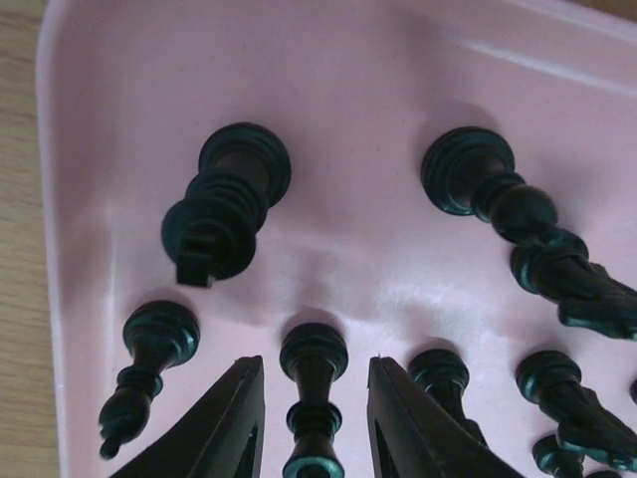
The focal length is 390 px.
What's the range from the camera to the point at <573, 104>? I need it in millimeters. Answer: It's 82 millimeters away.
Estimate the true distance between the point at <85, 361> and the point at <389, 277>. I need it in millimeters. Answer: Roughly 85 millimeters.
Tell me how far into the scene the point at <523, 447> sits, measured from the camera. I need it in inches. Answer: Maybe 5.2 inches.
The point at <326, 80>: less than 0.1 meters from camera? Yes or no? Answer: Yes
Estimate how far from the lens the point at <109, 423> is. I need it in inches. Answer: Estimated at 3.1 inches.
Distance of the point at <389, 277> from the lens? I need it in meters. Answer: Approximately 0.101 meters.
